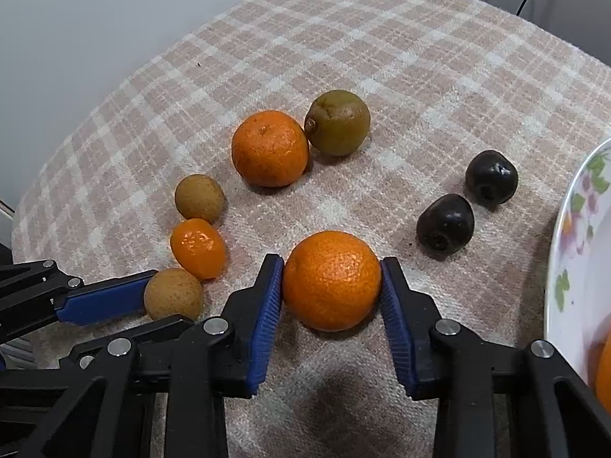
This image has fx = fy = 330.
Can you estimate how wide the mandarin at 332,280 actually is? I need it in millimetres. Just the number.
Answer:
33
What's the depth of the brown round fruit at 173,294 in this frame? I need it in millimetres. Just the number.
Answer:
115
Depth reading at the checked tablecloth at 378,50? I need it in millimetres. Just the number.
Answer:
216
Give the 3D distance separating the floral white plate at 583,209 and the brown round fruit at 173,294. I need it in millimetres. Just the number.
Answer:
169
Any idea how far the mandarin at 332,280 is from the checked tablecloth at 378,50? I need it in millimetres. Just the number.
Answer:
174
